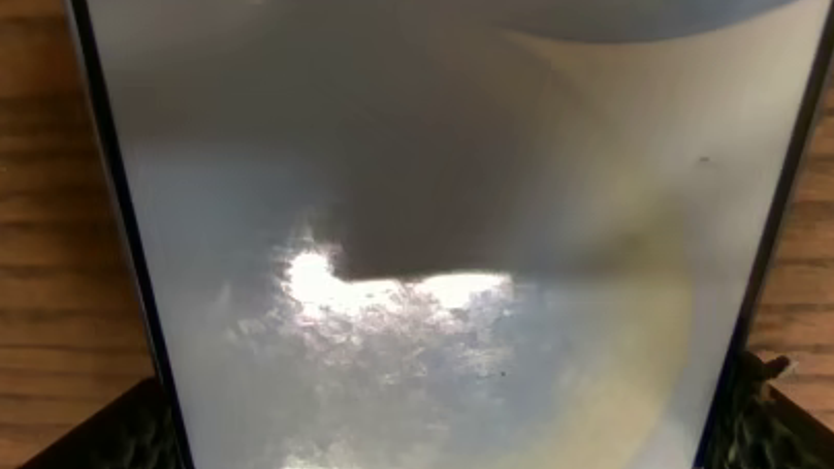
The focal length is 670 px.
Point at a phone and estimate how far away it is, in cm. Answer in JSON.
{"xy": [457, 25], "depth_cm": 6.8}
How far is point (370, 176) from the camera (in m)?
0.075
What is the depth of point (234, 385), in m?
0.086
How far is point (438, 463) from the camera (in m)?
0.092
